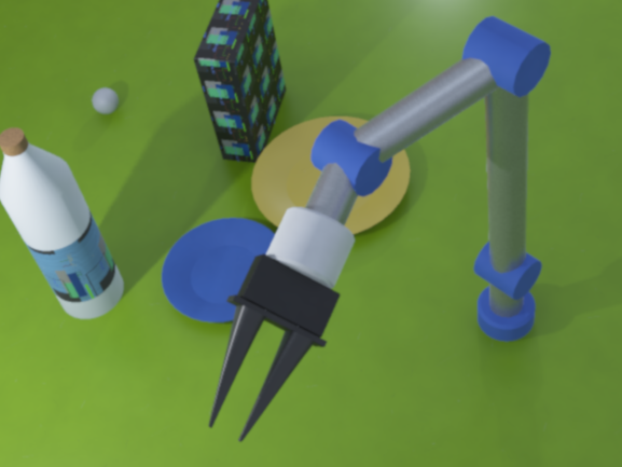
**Question:** i need the depth for the point at (244, 93)
**Answer:** 139 cm

**Question:** How far from the box @ (242, 72) is the point at (256, 22)?
**Answer:** 8 cm

**Question:** From this vantage point, how far off is the point at (538, 231)?
**Answer:** 136 cm

